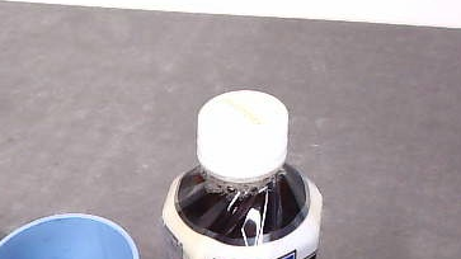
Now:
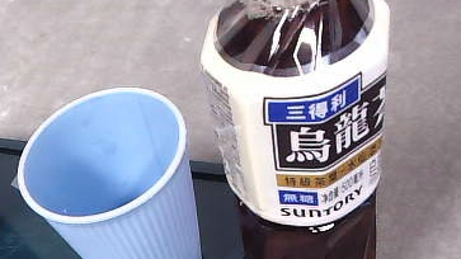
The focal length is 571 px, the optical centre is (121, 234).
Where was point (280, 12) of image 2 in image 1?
[232, 191]
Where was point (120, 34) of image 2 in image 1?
[83, 151]
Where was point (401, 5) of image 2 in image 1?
[333, 166]
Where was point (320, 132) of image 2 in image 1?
out of view
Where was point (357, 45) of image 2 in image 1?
[294, 227]
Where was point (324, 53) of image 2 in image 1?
[266, 231]
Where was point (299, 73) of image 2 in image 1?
[244, 243]
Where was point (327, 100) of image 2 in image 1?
out of view
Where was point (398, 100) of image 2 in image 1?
[325, 251]
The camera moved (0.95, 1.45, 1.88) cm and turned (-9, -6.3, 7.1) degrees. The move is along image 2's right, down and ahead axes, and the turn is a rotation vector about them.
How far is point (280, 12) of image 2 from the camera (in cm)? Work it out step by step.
Same point in image 1: (232, 191)
Lens distortion: small
Without the rotation = (232, 191) rotated by (9, 6.3, -7.1) degrees = (290, 78)
Shift in y = 78 - 12 = 66 px
Pixels from centre = 78 - 234 = -156 px
Depth = (focal length * move down - pixels from centre * move ahead) / shift = (571 * 1.45 - (-156) * 1.88) / 66 = (827.95 - (-293.28)) / 66 = 1121.23 / 66 = 17.0 cm
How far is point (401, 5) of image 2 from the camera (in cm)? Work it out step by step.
Same point in image 1: (333, 166)
Lens distortion: small
Without the rotation = (333, 166) rotated by (9, 6.3, -7.1) degrees = (400, 34)
Shift in y = 34 - 5 = 29 px
Pixels from centre = 34 - 234 = -200 px
Depth = (focal length * move down - pixels from centre * move ahead) / shift = (571 * 1.45 - (-200) * 1.88) / 29 = (827.95 - (-376)) / 29 = 1203.95 / 29 = 41.5 cm
